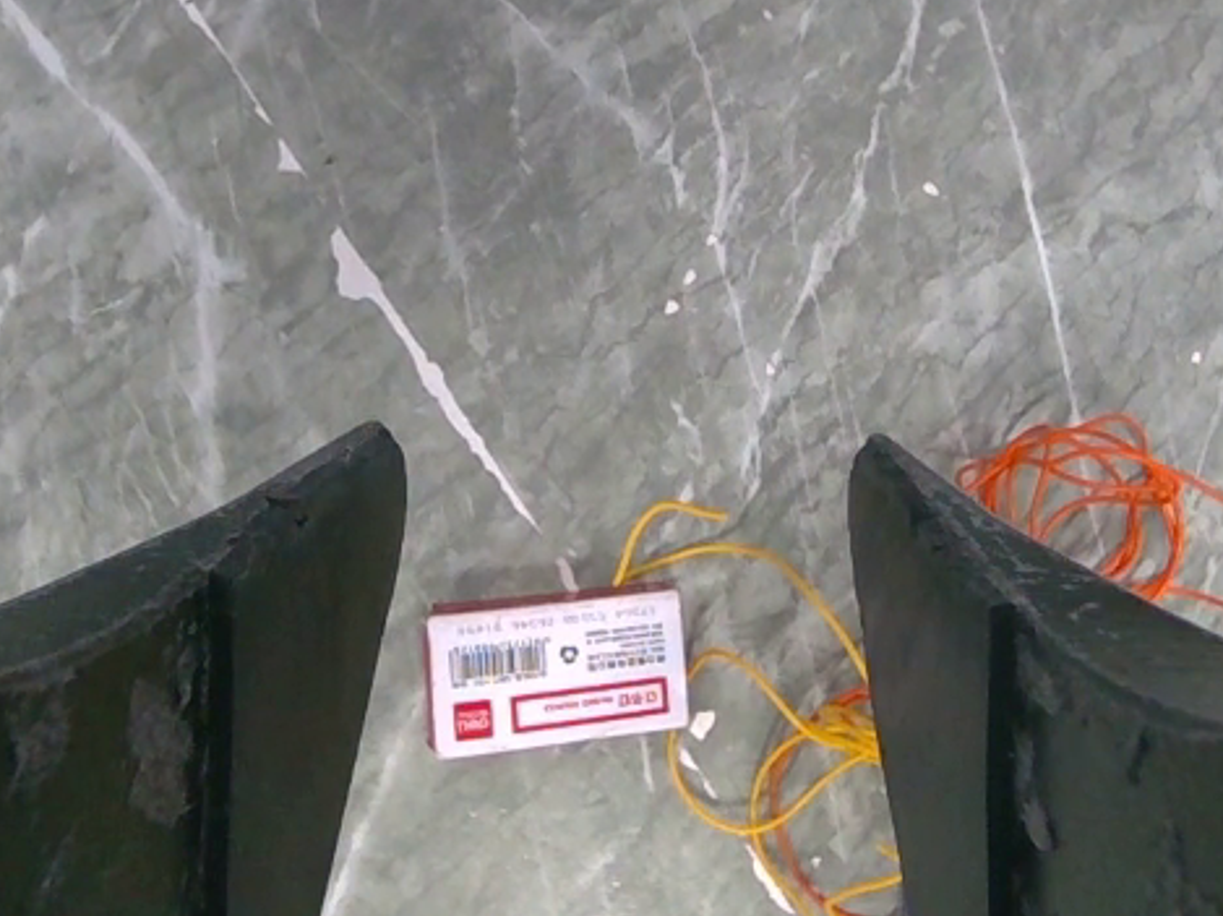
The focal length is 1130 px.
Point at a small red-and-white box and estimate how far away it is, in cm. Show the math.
Pixel: (554, 666)
Edge pixels: (428, 684), (685, 658)
Span in pixels = sqrt((685 - 428)**2 + (684 - 658)**2) = 258 px
Actual span ~ 6.9 cm
Distance from the camera = focal length * actual span / span in pixels = 1130 * 6.9 / 258 = 30.2 cm
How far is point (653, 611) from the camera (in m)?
0.31
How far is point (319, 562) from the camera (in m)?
0.11
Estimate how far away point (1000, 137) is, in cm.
36.7
